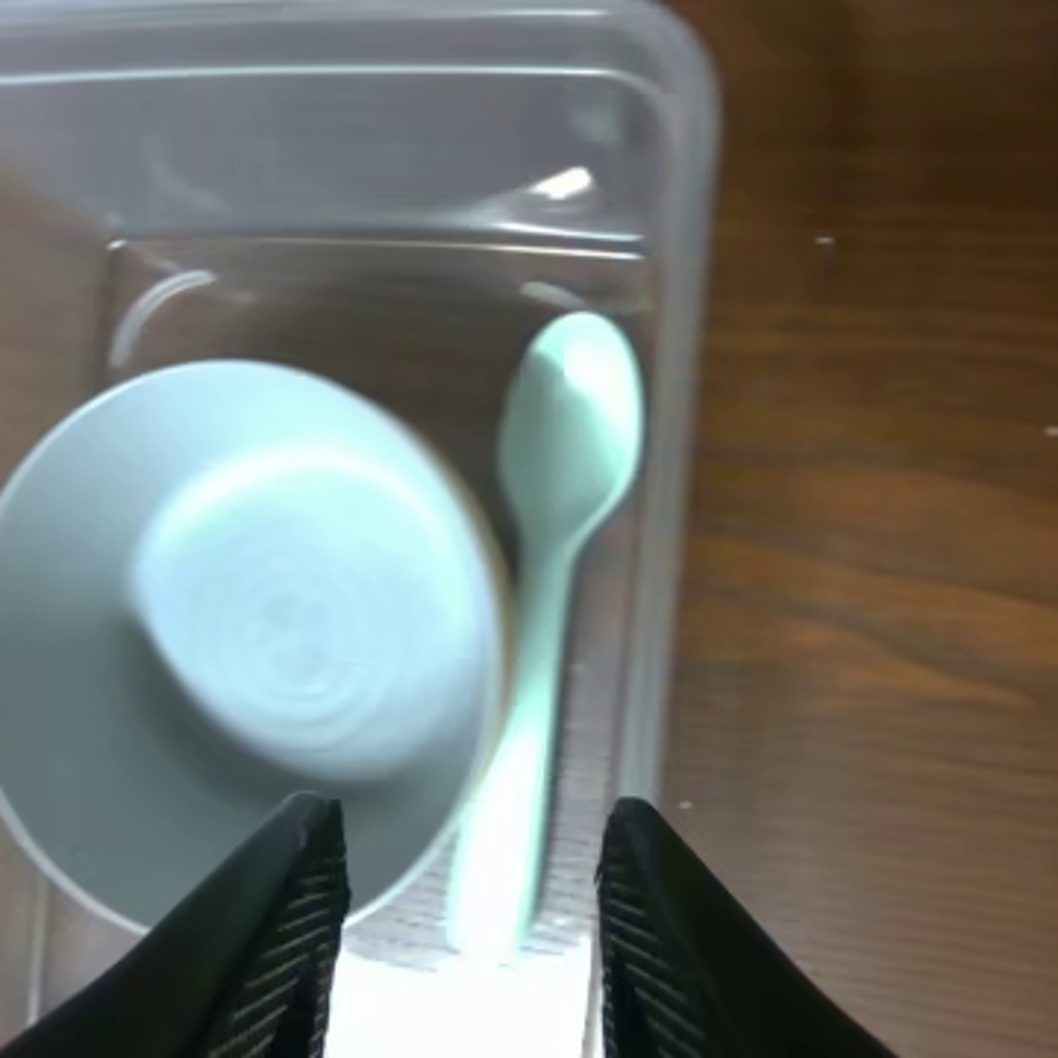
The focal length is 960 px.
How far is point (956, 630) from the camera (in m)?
0.219
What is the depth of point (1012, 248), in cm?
21.7
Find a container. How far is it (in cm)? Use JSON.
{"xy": [80, 192], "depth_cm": 23.7}
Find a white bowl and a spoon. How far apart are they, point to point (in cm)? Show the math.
White bowl: at (230, 598), depth ≈ 23.8 cm
Spoon: at (571, 407), depth ≈ 22.7 cm
Difference across the image ≈ 9.6 cm
Depth difference = 23.8 - 22.7 = 1.1 cm
Straight-line distance = √(difference across the image² + depth difference²) = √(9.6² + 1.1²) = 9.7 cm
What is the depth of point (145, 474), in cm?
22.0
